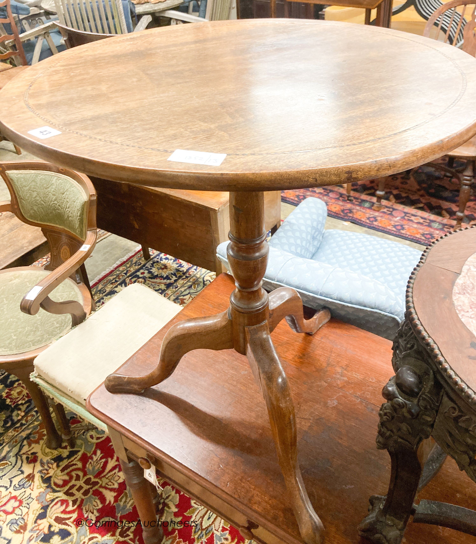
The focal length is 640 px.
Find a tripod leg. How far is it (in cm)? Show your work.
Location: (177, 349)
Endpoints: (110, 392), (229, 319)
Apparent span = sqrt((229 - 110)^2 + (392 - 319)^2) = 140 px
Physical span ≈ 28.2 cm
Depth = focal length * physical span / apparent span = 640 * 28.2 / 140 = 128.9 cm
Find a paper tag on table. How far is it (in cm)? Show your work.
Location: (197, 157)
Endpoints: (170, 155), (223, 159)
Apparent span = sqrt((223 - 170)^2 + (159 - 155)^2) = 53 px
Physical span ≈ 7.8 cm
Depth = focal length * physical span / apparent span = 640 * 7.8 / 53 = 94.2 cm
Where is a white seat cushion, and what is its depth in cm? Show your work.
Location: (104, 341)
Endpoints: (48, 382), (163, 296)
Apparent span = sqrt((163 - 48)^2 + (382 - 296)^2) = 144 px
Physical span ≈ 35.2 cm
Depth = focal length * physical span / apparent span = 640 * 35.2 / 144 = 156.4 cm
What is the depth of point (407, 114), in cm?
100.9
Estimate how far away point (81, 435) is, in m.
1.78
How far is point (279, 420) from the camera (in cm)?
117.0
